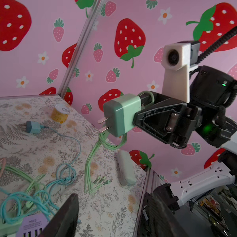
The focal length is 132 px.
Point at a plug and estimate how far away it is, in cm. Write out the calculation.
Pixel: (121, 114)
Endpoints: (105, 122), (141, 108)
Size in pixels = √((141 - 105)² + (122 - 108)²) = 39 px
Actual size ≈ 5.1 cm
Distance from the camera = focal length × actual size / size in pixels = 132 × 5.1 / 39 = 17.3 cm
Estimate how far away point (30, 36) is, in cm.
54.5
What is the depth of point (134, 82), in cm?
73.3
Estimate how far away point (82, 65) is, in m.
0.824
